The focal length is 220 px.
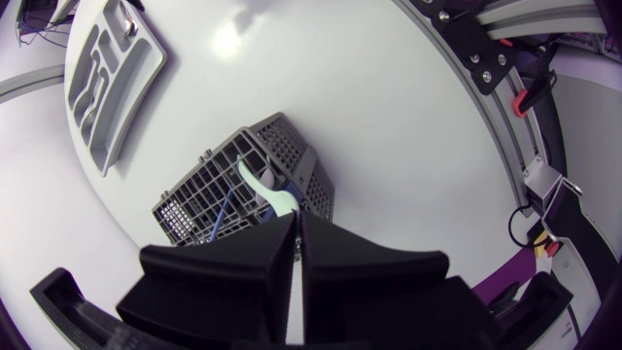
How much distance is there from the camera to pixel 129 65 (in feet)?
0.963

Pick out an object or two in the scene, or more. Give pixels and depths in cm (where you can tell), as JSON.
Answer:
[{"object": "organizer", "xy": [112, 68]}, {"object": "thin blue utensil", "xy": [224, 209], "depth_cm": 21.7}, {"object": "basket", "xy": [209, 194], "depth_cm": 22.1}, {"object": "pale utensil", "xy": [260, 186]}]

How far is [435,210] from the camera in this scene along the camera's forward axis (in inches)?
12.18

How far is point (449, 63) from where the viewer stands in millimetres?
228

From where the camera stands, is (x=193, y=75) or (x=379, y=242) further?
(x=379, y=242)

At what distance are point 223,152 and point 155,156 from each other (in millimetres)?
289

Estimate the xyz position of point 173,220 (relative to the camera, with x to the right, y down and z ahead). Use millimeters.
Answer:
(-172, 82, 252)

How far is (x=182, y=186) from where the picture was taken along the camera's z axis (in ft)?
0.737

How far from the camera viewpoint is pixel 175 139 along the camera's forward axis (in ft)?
1.156

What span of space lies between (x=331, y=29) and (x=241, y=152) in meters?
0.195

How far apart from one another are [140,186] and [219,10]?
0.422 meters

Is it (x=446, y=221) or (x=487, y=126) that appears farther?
(x=446, y=221)

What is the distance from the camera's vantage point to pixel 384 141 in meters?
0.289

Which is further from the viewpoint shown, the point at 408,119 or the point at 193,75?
the point at 193,75

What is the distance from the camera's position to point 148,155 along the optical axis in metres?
0.381

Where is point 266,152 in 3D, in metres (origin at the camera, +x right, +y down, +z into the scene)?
(-0.031, -0.006, 0.192)

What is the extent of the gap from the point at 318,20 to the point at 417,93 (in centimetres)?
16.3

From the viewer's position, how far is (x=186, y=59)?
0.972ft
